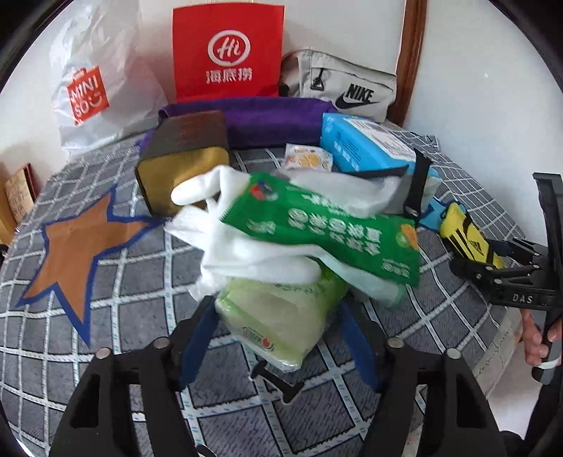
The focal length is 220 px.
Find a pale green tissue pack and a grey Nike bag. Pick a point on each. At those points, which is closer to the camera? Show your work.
Pale green tissue pack: at (277, 320), depth ~ 10.1 cm
Grey Nike bag: at (344, 84), depth ~ 39.9 cm
Depths: 10.1 < 39.9
Closer: pale green tissue pack
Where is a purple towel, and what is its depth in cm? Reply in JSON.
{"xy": [267, 116], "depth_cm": 37.2}
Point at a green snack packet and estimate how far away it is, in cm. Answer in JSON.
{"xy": [327, 228], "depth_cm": 12.1}
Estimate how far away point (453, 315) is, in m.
0.132
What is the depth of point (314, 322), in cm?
10.4
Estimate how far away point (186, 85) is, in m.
0.327
